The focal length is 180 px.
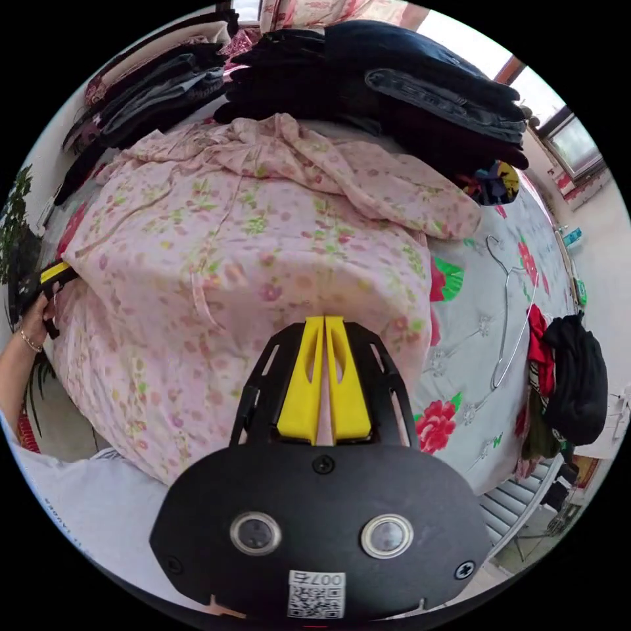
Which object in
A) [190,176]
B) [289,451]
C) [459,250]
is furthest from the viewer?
[459,250]

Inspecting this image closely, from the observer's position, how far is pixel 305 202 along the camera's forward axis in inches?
8.01

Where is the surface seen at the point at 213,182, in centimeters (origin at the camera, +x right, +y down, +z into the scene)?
(-14.4, -19.7, 19.5)

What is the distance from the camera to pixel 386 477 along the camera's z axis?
0.038m

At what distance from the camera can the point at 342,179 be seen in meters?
0.199

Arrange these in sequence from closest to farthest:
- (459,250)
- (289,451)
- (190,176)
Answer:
1. (289,451)
2. (190,176)
3. (459,250)

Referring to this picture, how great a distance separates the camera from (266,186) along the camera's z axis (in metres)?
0.202

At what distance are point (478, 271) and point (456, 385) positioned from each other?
198mm

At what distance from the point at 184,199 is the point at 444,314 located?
396 mm

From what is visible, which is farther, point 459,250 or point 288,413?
point 459,250

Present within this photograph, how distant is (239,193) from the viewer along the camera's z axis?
0.644ft

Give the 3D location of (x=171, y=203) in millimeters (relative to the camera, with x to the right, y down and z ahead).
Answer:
(-208, -170, 185)

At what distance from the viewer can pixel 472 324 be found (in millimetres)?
222

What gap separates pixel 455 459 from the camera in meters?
0.193

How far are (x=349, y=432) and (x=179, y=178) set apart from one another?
369 mm

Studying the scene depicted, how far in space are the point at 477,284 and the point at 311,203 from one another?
291mm

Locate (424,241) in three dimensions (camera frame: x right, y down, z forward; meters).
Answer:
(0.151, -0.111, 0.217)

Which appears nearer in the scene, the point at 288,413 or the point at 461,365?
the point at 288,413

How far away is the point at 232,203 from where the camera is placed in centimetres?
19.2

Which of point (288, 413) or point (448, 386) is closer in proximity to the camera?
point (288, 413)

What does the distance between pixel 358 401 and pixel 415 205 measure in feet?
0.921

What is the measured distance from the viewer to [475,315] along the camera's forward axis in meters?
0.225

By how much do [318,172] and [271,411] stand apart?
27.7 cm
